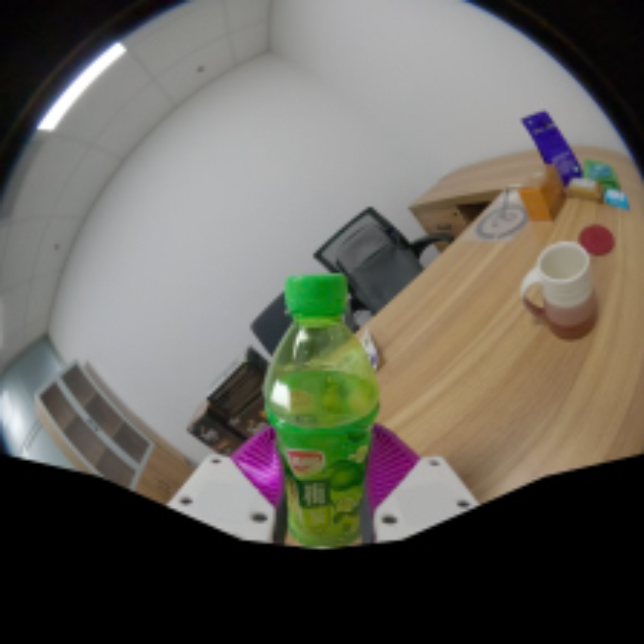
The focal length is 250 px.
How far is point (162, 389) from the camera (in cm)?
169.4
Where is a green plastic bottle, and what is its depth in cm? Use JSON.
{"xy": [320, 386], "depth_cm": 9.3}
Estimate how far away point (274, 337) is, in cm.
142.2
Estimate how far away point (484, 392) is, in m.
0.233
